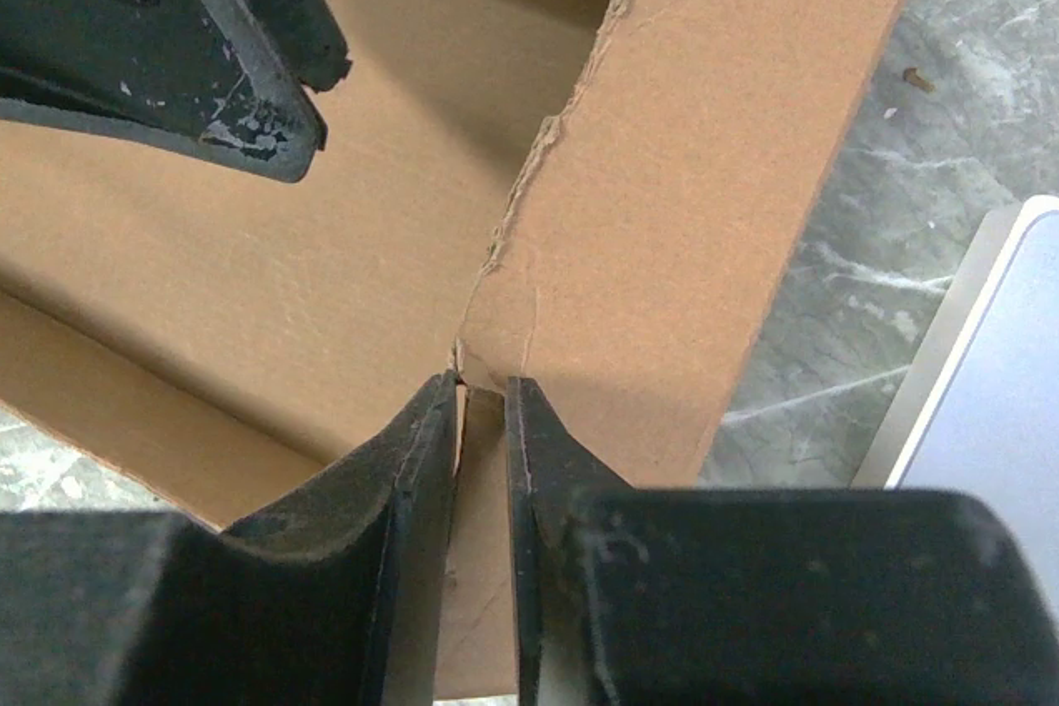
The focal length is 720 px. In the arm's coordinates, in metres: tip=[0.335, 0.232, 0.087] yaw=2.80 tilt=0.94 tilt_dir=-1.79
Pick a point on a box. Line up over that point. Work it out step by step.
Box: pixel (205, 313)
Where the gripper would land: (483, 393)
Gap right in the picture ≈ -0.111 m
Gap up in the picture ≈ 0.020 m
Picture right, in the arm's axes = (cos(yaw), sin(yaw)) = (cos(2.80), sin(2.80)) = (-0.942, 0.335)
Picture up, in the arm's axes = (-sin(yaw), cos(yaw)) = (-0.335, -0.942)
Move = gap right × picture right + gap up × picture up = -0.111 × (-0.942, 0.335) + 0.020 × (-0.335, -0.942) = (0.098, -0.056) m
New position = tip + move = (0.335, 0.232) + (0.098, -0.056) = (0.433, 0.176) m
Distance to move = √(0.098² + (-0.056)²) = 0.113 m
Already lined up (within 0.02 m)? 0.113 ≥ 0.02, so no
